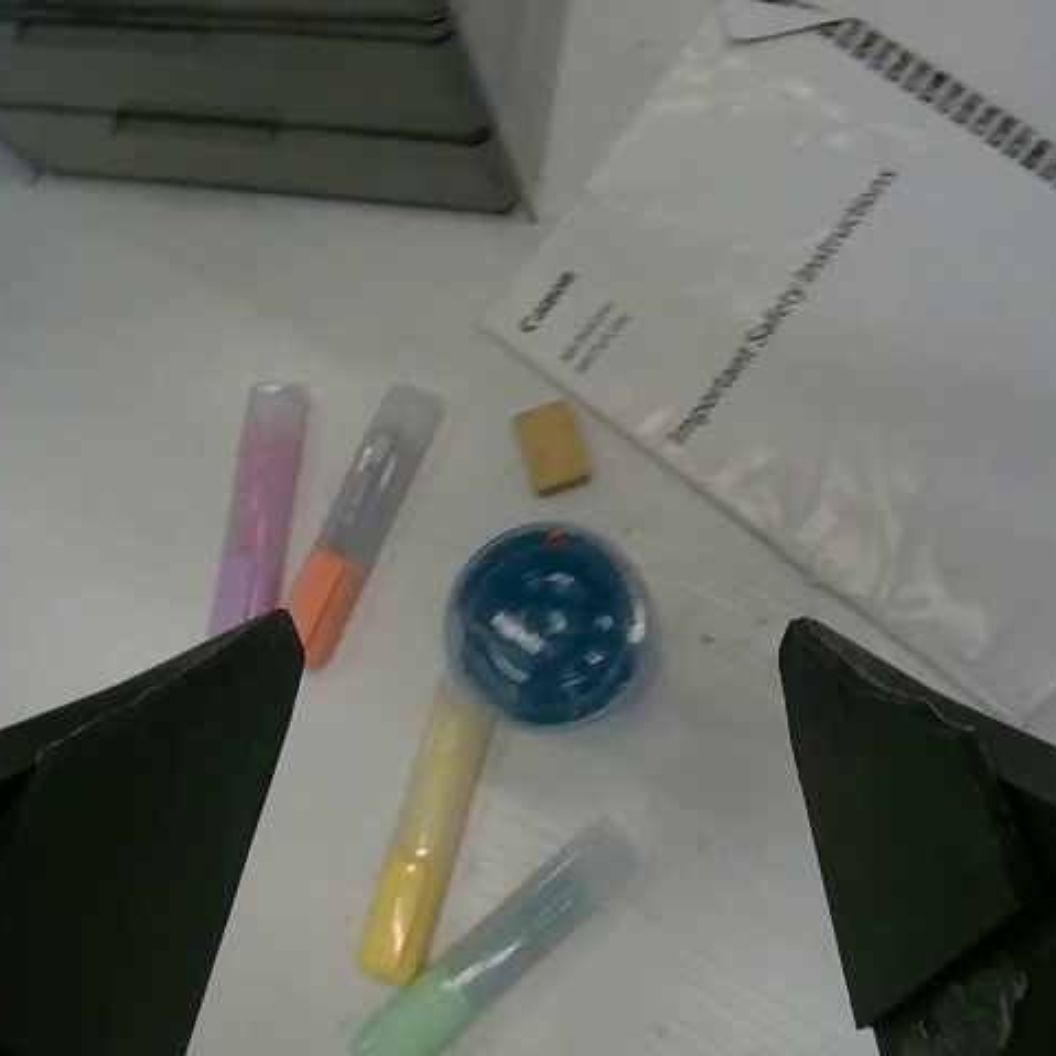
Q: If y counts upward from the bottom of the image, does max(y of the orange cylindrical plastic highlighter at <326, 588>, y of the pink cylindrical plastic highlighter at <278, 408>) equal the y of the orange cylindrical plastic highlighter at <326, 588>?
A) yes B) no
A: B) no
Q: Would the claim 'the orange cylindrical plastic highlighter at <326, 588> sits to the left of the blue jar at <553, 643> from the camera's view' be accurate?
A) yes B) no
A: A) yes
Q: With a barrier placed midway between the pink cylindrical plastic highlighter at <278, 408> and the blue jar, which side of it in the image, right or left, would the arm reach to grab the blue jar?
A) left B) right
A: B) right
